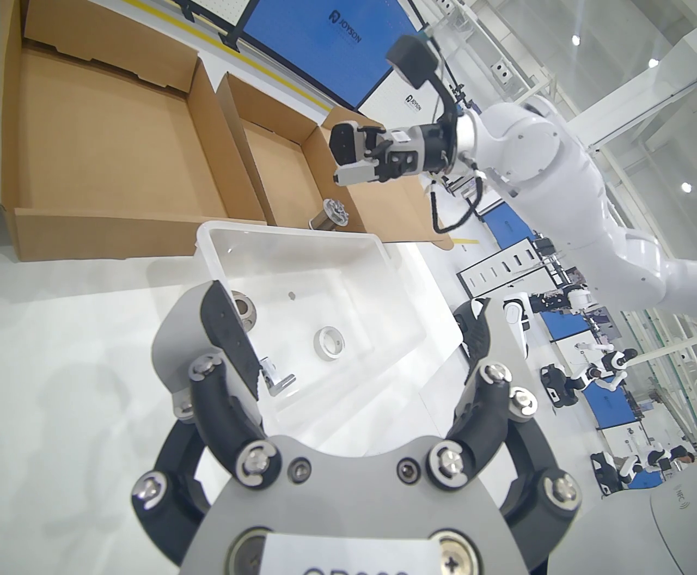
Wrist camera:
Is the point at (535, 159) located more distant from the camera compared to the point at (218, 195)?
=> No.
Compute the depth of the point at (301, 294) in camera coordinates. [inches]
=> Roughly 16 inches from the viewpoint.
Tell me how far into the scene the point at (468, 29) sits, measured from the camera. [inches]
=> Estimated at 116 inches.
Estimate depth: the point at (246, 105). [inches]
=> 19 inches, roughly.
need distance the point at (535, 159) to the point at (468, 29)
[inches]
=> My estimate is 165 inches.
distance from camera to the point at (71, 149), in inches?
=> I'd say 10 inches.
